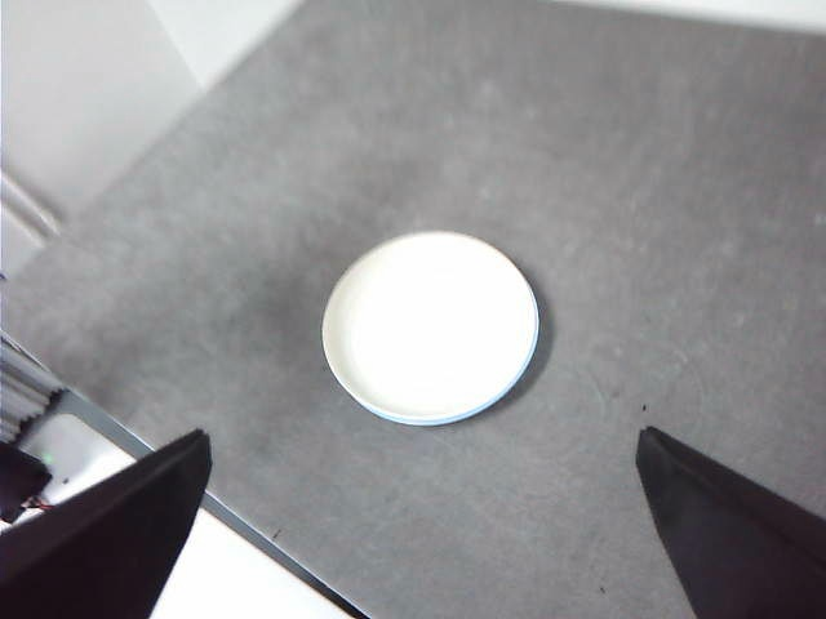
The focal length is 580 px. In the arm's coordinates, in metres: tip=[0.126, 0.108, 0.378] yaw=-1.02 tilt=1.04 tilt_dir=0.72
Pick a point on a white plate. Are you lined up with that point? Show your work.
White plate: pixel (431, 325)
Going straight down, the gripper lands: below the image
Offset right in the image ≈ -0.087 m
Offset up in the image ≈ 0.274 m
Image right, in the arm's axes = (cos(yaw), sin(yaw)) = (cos(-1.02), sin(-1.02)) = (0.523, -0.852)
Image up, in the arm's axes = (-sin(yaw), cos(yaw)) = (0.852, 0.523)
Move = offset right * image right + offset up * image up = -0.087 * (0.523, -0.852) + 0.274 * (0.852, 0.523) = (0.188, 0.217) m
Goal = tip + move = (0.126, 0.108) + (0.188, 0.217) = (0.314, 0.325) m
Length of the move = sqrt(0.188^2 + 0.217^2) = 0.287 m
Lined up (within 0.02 m)? 0.287 >= 0.02, so no
